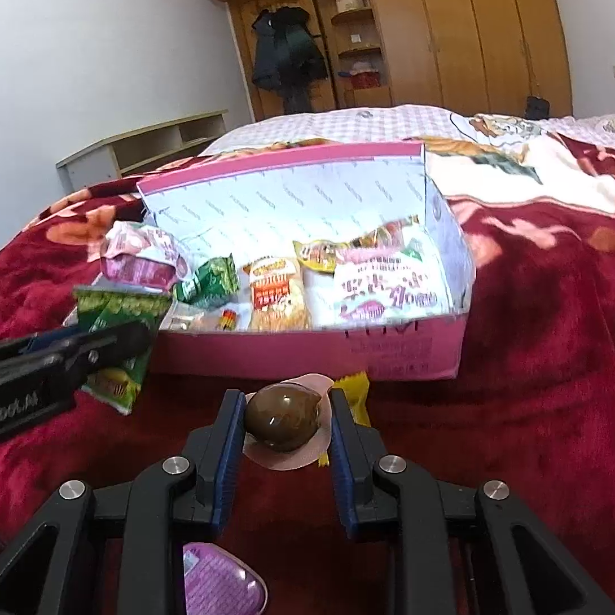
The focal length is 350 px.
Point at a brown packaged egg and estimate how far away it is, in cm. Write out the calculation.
Location: (284, 413)
Endpoints: (280, 452), (284, 382)
Size in the image = √((284 − 280)² + (452 − 382)²) = 70 px
Physical size ≈ 2.4 cm
Depth = focal length × physical size / size in the image = 350 × 2.4 / 70 = 12.0 cm
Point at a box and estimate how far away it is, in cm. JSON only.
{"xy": [343, 189], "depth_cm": 28.3}
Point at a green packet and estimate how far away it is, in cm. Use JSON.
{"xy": [211, 285], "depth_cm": 25.8}
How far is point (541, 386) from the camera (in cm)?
15.1
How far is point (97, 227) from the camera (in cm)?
46.1
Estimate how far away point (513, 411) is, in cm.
14.9
